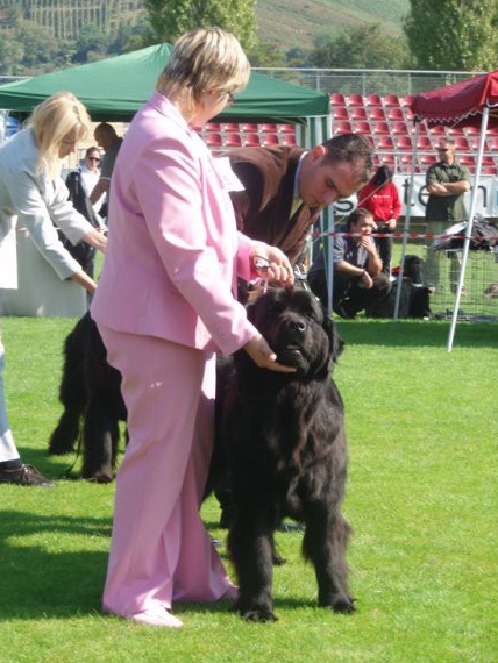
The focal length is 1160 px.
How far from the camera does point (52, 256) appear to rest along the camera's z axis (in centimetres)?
562

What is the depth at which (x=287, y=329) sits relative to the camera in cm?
369

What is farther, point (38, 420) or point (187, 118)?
point (38, 420)

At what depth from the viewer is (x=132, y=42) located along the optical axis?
58292 millimetres

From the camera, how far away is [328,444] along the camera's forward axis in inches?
157

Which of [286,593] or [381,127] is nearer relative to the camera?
[286,593]

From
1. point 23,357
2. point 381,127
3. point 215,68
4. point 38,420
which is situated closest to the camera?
point 215,68

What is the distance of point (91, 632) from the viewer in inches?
151

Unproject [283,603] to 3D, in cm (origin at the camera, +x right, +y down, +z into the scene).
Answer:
(12, 99, 421)

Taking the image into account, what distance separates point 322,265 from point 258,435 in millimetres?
9644

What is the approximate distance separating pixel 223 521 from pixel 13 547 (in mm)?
956

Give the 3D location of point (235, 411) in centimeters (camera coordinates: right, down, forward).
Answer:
(-5, 27, 400)

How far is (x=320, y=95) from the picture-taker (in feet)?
42.1

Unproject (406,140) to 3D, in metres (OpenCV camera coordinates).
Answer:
(3.64, -4.42, 26.80)

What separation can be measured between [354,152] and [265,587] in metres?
1.66

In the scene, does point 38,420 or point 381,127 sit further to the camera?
point 381,127

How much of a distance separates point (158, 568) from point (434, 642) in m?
0.96

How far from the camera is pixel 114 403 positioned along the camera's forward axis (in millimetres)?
5959

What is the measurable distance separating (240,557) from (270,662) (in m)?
0.47

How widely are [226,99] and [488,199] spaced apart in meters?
18.7

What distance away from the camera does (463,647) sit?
3.78 m

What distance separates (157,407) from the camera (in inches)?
152

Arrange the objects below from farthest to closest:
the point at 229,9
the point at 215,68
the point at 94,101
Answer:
the point at 229,9, the point at 94,101, the point at 215,68
